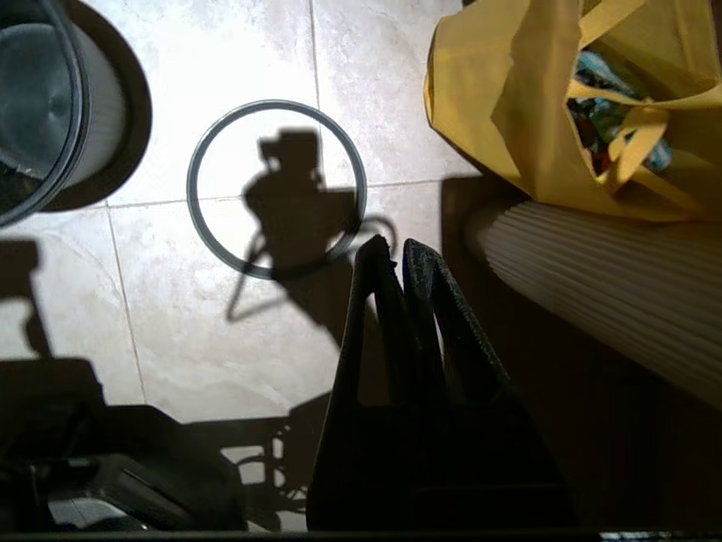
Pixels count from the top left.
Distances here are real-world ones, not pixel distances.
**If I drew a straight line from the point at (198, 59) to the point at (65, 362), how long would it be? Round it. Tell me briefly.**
It comes to 0.47 m.

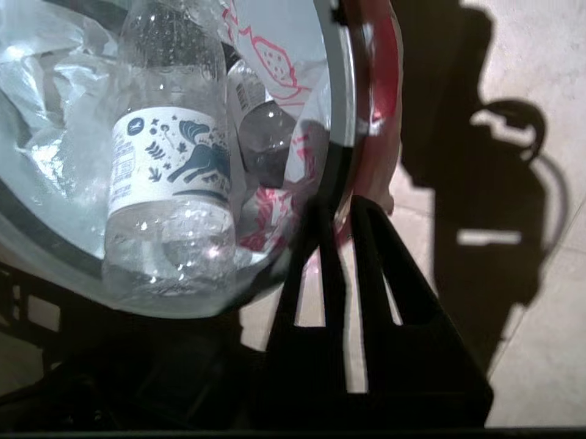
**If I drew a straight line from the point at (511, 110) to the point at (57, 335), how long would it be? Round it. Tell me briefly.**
It comes to 0.85 m.

